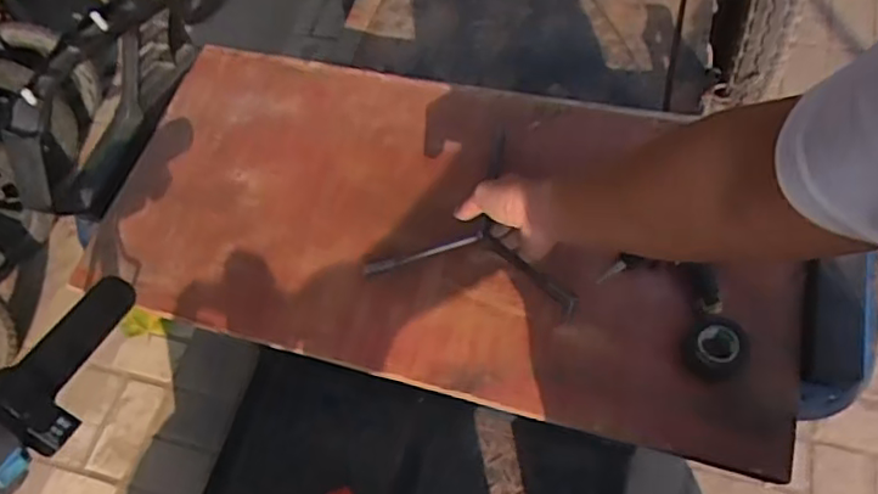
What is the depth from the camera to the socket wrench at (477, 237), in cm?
79.0
